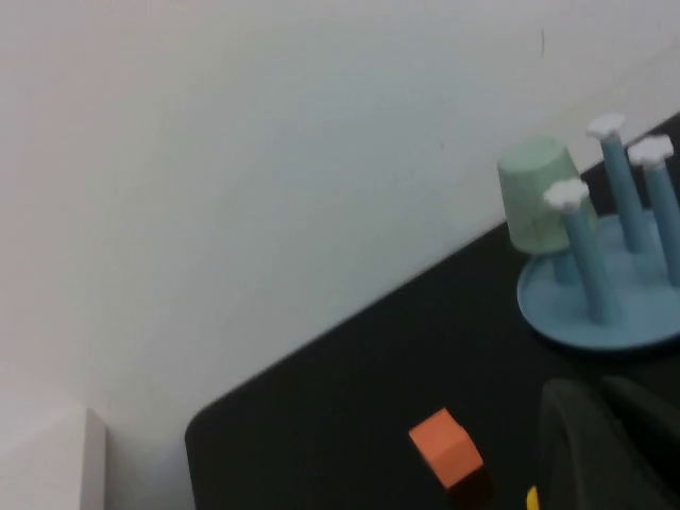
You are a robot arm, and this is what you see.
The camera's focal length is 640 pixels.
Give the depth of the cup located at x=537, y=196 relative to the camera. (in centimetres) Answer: The camera is 58.6 cm from the cup located at x=537, y=196.
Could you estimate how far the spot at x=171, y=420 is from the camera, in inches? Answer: 31.2 in, roughly.
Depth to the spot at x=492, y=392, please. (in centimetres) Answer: I'd say 59.4 cm.
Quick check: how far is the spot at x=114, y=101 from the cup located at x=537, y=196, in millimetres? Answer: I get 402 mm.
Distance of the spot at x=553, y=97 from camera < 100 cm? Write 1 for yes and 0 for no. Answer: 1
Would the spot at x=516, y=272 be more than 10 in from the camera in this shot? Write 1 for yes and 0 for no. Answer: 1
